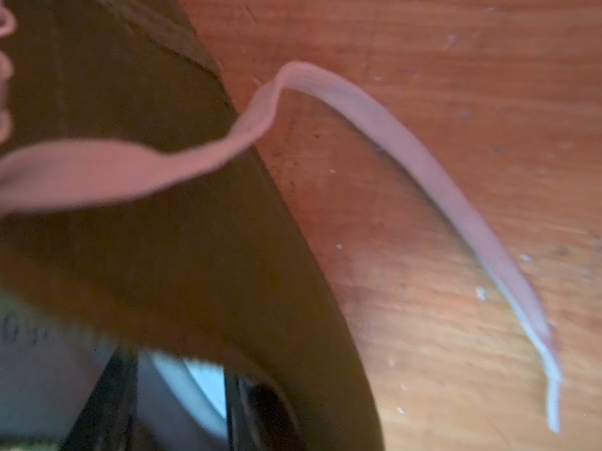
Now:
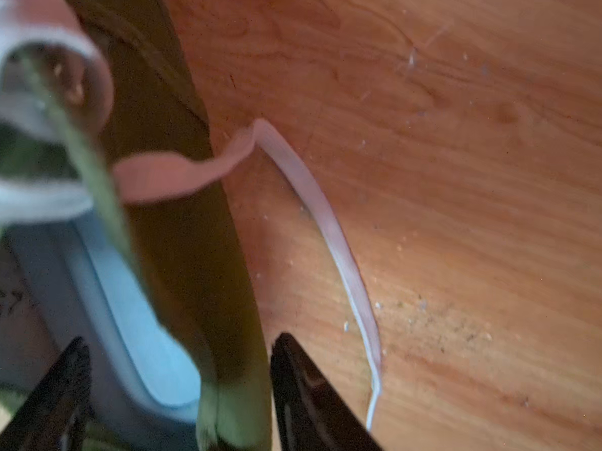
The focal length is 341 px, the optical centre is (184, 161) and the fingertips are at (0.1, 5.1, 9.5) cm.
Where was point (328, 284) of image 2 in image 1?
[441, 241]
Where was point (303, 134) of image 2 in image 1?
[359, 51]
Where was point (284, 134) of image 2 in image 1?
[327, 63]
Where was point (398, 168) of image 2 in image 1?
[515, 58]
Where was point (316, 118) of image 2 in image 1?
[374, 24]
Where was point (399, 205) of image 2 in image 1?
[529, 110]
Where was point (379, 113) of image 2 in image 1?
out of view
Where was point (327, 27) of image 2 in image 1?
out of view
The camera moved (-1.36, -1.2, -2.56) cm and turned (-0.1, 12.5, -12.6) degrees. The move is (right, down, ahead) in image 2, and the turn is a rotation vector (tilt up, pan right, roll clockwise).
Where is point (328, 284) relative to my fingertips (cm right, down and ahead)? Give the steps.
In image 1: (441, 241)
Lens distortion: small, but non-square pixels can throw off triangulation
Depth ≈ 15.6 cm
Right of the camera ≈ 6.6 cm
Down from the camera ≈ 5.3 cm
From the fingertips = (right, down, depth) - fingertips = (6.6, 5.3, 15.6) - (0.1, 5.1, 9.5) = (6.5, 0.2, 6.1) cm
Between the fingers? no
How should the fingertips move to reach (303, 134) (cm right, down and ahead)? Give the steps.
In image 1: (359, 51)
Lens distortion: small, but non-square pixels can throw off triangulation
Depth ≈ 14.6 cm
Right of the camera = (x - centre x) × depth / focal length = (303 - 184) × 14.6 / 341 = 5.1 cm
Down from the camera = (y - centre y) × depth / focal length = (134 - 161) × 14.6 / 341 = -1.2 cm
From the fingertips = (right, down, depth) - fingertips = (5.1, -1.2, 14.6) - (0.1, 5.1, 9.5) = (5.0, -6.3, 5.1) cm
Between the fingers? no
